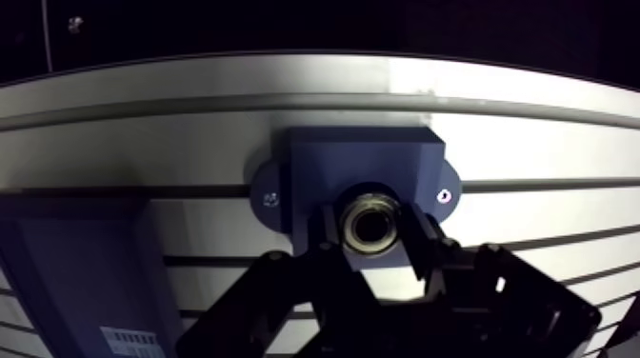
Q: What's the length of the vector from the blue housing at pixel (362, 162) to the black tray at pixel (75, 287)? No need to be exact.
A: 22 cm
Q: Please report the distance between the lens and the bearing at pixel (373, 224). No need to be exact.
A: 18 cm
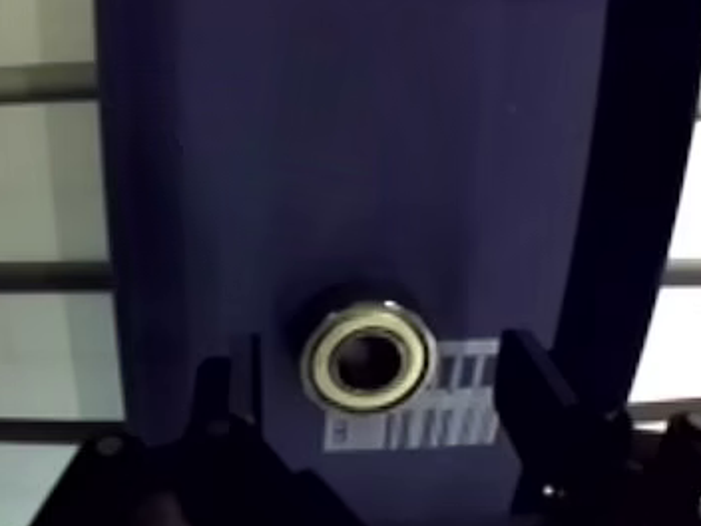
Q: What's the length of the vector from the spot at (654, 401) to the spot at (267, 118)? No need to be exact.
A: 15 cm
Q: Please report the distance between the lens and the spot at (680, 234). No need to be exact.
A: 20 cm
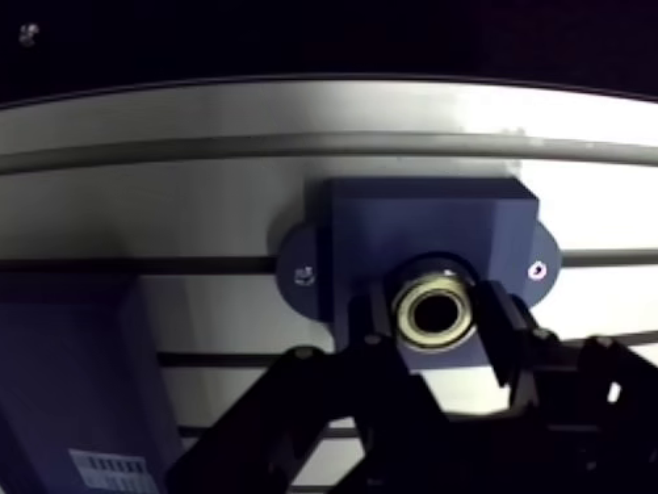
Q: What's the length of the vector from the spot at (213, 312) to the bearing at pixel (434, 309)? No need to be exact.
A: 10 cm
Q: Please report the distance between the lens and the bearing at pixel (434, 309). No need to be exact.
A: 18 cm
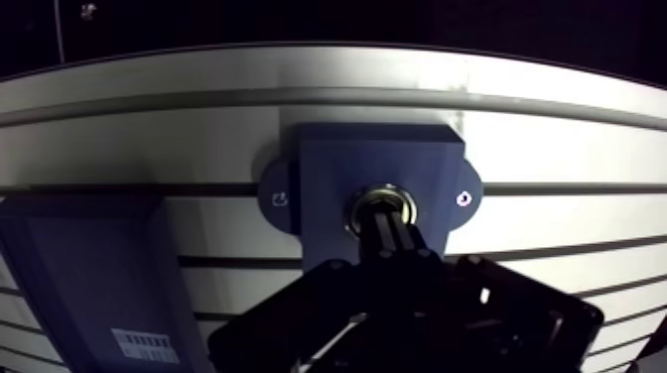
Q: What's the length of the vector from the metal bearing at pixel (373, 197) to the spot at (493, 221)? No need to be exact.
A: 9 cm
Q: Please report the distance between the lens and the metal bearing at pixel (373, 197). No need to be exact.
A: 17 cm
